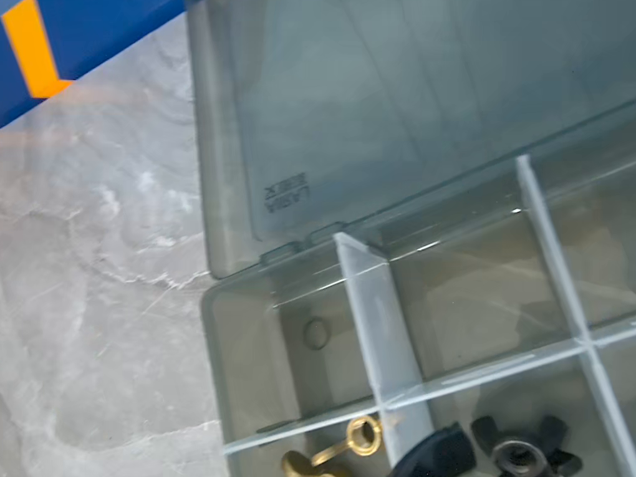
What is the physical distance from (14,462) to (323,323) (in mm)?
241

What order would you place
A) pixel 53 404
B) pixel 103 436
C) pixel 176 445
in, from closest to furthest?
pixel 176 445, pixel 103 436, pixel 53 404

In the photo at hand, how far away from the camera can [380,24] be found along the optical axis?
23.8 centimetres

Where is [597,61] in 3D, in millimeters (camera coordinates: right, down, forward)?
(130, -78, 177)

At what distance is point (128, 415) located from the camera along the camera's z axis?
278 mm

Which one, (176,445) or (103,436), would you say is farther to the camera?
(103,436)

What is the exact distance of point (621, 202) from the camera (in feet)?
0.53

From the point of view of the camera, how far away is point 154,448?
26.5 centimetres

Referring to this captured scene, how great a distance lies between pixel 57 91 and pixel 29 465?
0.25m

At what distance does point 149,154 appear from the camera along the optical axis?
0.31 meters

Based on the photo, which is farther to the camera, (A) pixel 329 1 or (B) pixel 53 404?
(B) pixel 53 404

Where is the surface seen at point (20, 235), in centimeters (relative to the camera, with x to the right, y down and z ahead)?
(-20.7, 0.0, 35.8)

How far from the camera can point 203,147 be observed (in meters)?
0.28

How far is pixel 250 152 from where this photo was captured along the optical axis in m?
0.27

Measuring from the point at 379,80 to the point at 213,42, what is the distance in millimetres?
121

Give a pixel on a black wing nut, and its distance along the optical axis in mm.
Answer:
(527,461), 152 mm

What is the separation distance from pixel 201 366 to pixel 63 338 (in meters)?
0.12

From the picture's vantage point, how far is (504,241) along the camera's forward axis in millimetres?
183
